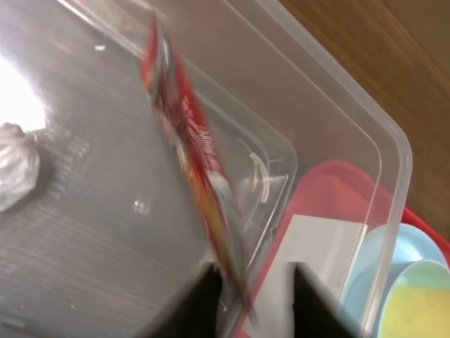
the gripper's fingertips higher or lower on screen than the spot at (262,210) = lower
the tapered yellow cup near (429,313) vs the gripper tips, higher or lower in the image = lower
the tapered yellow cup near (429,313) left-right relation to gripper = right
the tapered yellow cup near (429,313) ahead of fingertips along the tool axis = 8.3 centimeters
